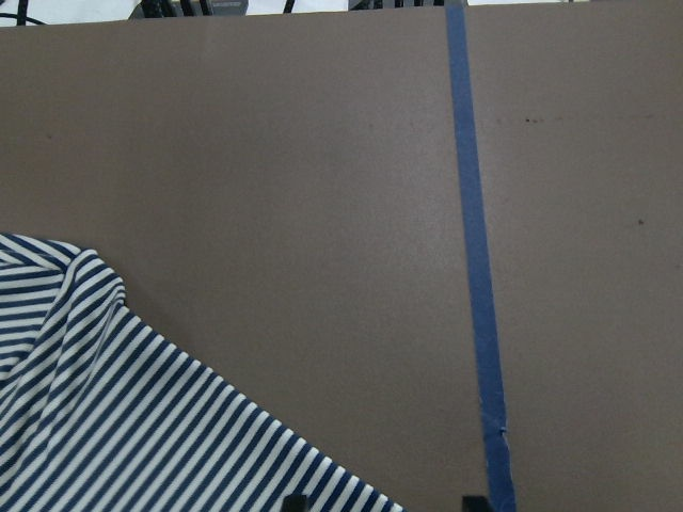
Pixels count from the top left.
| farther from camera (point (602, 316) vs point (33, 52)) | point (33, 52) |
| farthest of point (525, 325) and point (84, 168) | point (84, 168) |
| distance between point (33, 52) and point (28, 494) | 235 mm |
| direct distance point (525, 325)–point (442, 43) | 160 mm |
